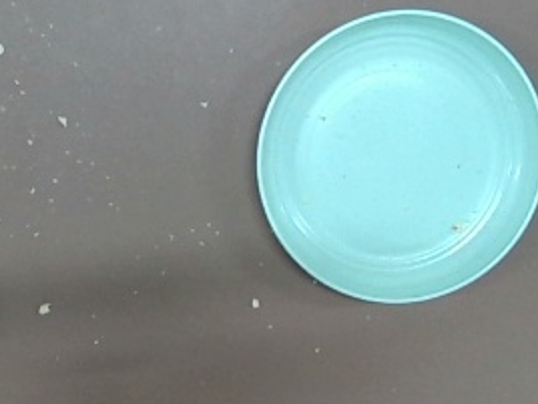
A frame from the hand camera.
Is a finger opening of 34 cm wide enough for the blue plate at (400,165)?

Yes

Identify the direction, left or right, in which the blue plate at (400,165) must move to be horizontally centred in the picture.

Left

